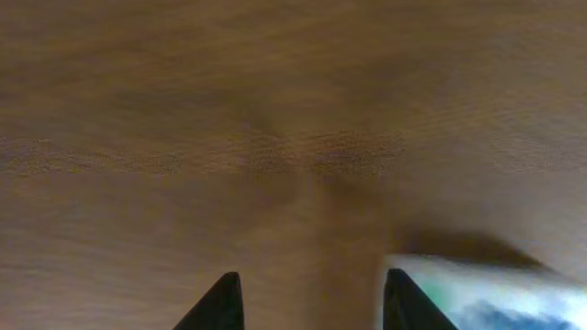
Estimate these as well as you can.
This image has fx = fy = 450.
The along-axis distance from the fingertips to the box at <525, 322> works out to 1 in.
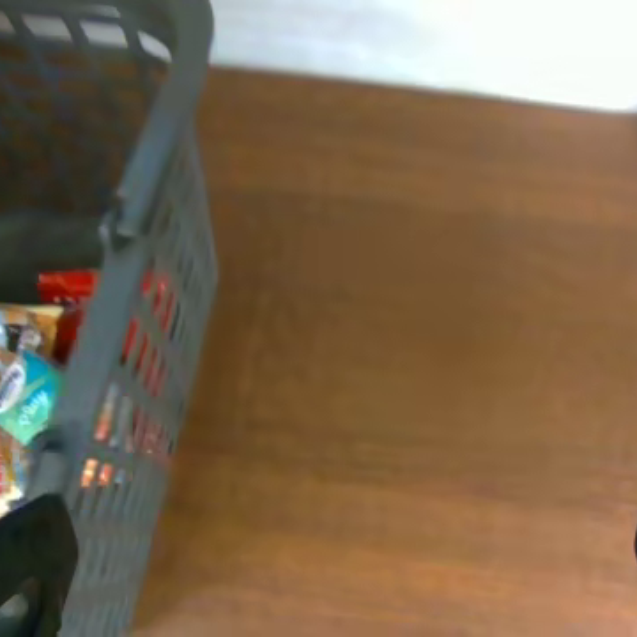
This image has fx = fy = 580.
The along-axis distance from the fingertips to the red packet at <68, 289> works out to 14 in.
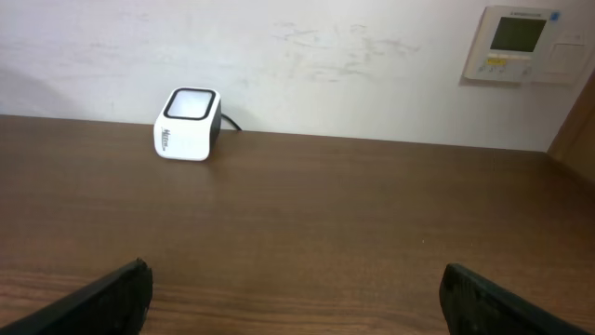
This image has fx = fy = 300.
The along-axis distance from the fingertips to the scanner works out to 15 in.
